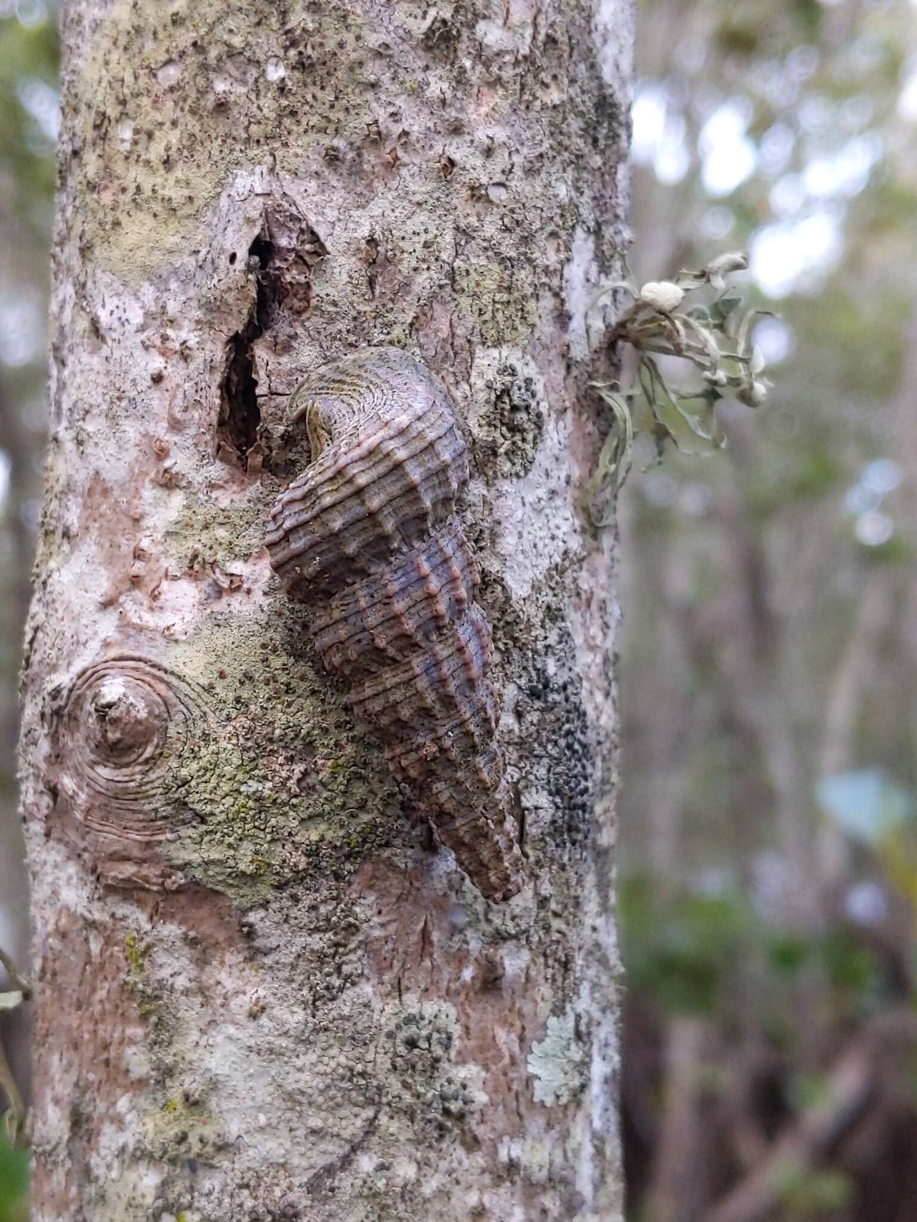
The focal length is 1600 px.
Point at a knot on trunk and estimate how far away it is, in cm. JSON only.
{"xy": [123, 767], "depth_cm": 14.5}
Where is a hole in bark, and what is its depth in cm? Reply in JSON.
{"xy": [243, 369], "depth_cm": 15.3}
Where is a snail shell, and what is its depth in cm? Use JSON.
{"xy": [399, 593], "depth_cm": 14.3}
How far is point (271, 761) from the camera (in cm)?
14.7
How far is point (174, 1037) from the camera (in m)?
0.147
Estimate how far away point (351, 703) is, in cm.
14.6
